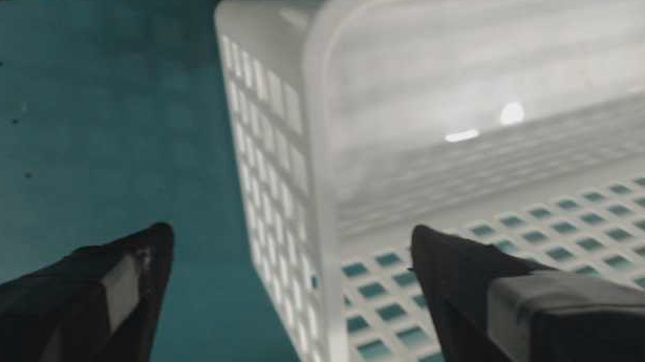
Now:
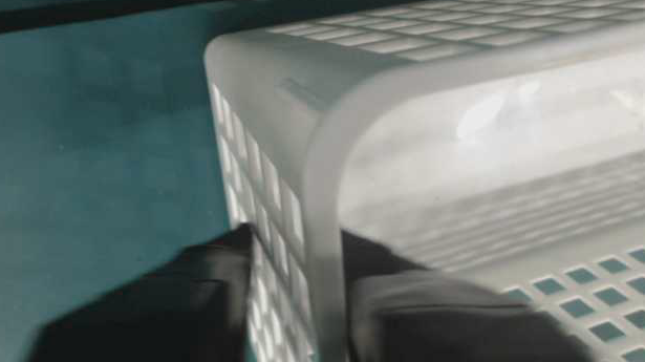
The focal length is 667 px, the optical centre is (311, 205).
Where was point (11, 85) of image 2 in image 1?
[56, 36]
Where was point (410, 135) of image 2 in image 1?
[387, 87]
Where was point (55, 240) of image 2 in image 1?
[90, 170]
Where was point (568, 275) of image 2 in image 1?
[527, 211]
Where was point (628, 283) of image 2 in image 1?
[578, 217]
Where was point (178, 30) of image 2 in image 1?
out of view
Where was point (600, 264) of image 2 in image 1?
[556, 203]
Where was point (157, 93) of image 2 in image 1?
[175, 46]
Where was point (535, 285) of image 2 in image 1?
[498, 220]
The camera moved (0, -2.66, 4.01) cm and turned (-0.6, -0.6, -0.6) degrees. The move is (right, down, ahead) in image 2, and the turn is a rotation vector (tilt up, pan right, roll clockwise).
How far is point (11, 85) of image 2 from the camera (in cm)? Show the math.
Match in image 1: (56, 36)
Lens distortion: small
With the camera's turn undone = (56, 36) rotated by (0.6, 0.6, 0.6) degrees = (65, 27)
Shift in y = 27 - 85 = -58 px
Pixels from centre = 27 - 205 = -178 px
Depth = (focal length × move down - pixels from centre × move ahead) / shift = (667 × (-2.66) - (-178) × 4.01) / (-58) = (-1774.22 - (-713.78)) / (-58) = -1060.44 / (-58) = 18.3 cm
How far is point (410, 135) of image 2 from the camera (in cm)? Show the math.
Match in image 1: (387, 87)
Lens distortion: small
With the camera's turn undone = (387, 87) rotated by (0.6, 0.6, 0.6) degrees = (396, 80)
Shift in y = 80 - 135 = -55 px
Pixels from centre = 80 - 205 = -125 px
Depth = (focal length × move down - pixels from centre × move ahead) / shift = (667 × (-2.66) - (-125) × 4.01) / (-55) = (-1774.22 - (-501.25)) / (-55) = -1272.97 / (-55) = 23.1 cm
